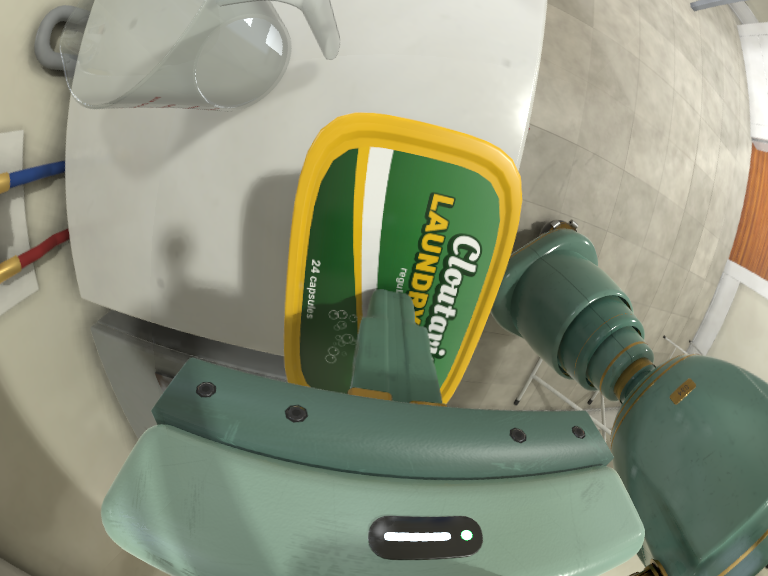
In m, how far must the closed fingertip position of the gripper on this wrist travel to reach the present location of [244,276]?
0.19

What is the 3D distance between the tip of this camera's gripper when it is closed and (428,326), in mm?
25

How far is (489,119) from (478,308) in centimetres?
17.0

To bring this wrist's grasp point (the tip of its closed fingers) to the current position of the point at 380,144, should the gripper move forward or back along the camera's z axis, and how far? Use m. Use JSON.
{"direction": "back", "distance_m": 0.031}

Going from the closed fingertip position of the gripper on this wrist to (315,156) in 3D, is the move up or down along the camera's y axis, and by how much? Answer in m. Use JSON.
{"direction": "up", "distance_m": 0.069}

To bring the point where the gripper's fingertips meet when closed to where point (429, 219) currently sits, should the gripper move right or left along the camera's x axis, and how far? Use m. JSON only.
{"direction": "right", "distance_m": 0.019}

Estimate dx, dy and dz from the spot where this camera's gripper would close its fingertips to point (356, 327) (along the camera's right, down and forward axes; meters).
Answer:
(-0.017, 0.011, 0.007)

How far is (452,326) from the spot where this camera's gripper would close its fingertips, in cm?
3.7

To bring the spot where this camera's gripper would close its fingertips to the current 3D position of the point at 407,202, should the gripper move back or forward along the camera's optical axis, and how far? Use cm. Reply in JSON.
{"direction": "back", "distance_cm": 2.0}

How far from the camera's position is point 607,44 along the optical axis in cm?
72.7

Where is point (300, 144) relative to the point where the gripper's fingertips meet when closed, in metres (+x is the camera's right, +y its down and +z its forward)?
(-0.073, -0.131, 0.072)

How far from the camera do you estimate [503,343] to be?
4.380 feet

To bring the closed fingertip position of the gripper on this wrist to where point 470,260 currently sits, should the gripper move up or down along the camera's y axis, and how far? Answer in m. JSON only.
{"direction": "up", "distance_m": 0.024}

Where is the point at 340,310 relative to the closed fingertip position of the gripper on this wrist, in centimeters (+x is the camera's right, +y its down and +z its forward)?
(-2.5, 0.1, 0.3)

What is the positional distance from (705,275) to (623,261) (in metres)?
1.01

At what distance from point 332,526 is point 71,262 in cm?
54.3

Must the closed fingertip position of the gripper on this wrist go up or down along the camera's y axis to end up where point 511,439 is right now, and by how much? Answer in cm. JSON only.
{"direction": "down", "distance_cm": 2.4}

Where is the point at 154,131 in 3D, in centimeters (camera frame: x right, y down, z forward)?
(-23.1, -15.8, 20.7)

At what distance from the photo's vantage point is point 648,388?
38.1cm

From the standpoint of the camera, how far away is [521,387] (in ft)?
4.80
